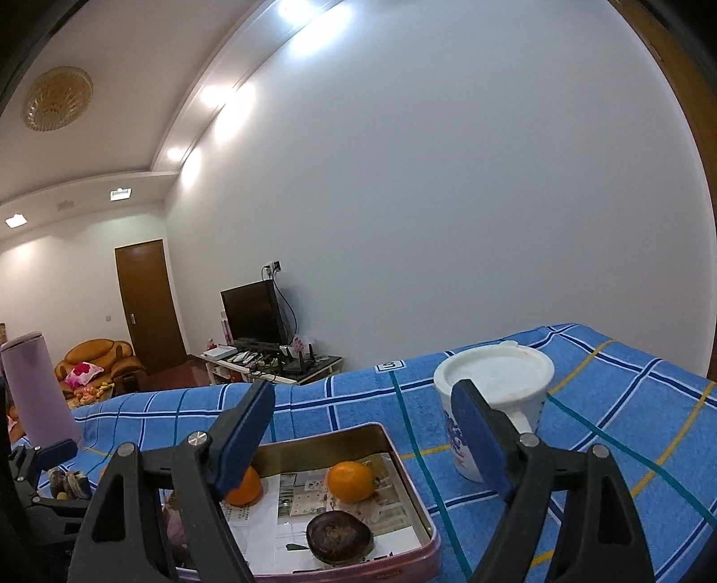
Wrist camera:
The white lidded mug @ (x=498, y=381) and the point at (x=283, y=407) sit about 23.6 cm from each other.
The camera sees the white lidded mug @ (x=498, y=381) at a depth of 18.4 cm.
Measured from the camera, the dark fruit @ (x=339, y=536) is 13.4 cm away.
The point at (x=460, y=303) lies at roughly 111.0 cm from the camera.
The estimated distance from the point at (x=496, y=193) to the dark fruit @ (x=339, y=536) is 110.3 cm.
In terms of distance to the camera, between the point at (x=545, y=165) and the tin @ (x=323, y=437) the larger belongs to the point at (x=545, y=165).
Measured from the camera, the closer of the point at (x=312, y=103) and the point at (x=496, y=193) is the point at (x=496, y=193).
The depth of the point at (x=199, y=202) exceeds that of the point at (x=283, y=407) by 218.7 cm.
